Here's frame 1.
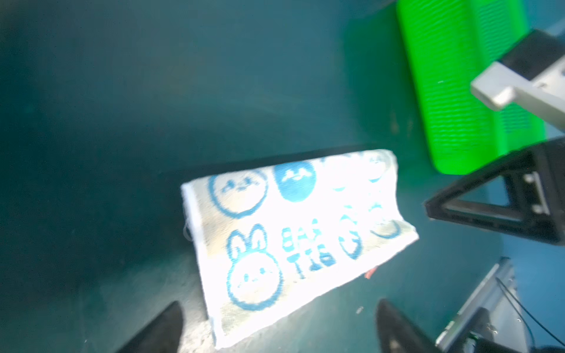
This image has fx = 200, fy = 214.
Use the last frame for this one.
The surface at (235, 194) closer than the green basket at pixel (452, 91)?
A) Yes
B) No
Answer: A)
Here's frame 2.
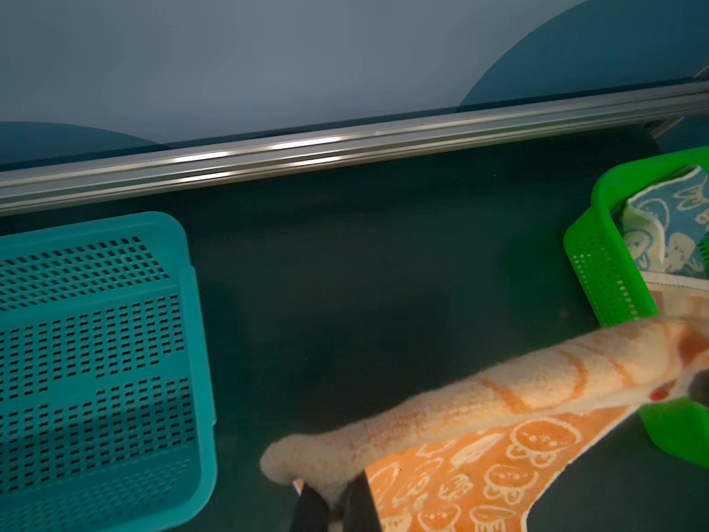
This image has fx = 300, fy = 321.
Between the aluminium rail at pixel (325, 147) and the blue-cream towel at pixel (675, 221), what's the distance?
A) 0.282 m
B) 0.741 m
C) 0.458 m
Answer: C)
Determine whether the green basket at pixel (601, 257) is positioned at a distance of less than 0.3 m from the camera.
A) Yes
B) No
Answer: B)
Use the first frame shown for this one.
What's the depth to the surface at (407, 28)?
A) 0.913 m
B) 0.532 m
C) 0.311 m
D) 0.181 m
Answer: C)
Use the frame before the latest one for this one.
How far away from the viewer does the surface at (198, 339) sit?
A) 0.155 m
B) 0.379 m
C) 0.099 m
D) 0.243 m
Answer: A)
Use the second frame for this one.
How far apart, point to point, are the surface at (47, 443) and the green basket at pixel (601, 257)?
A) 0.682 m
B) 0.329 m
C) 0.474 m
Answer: A)
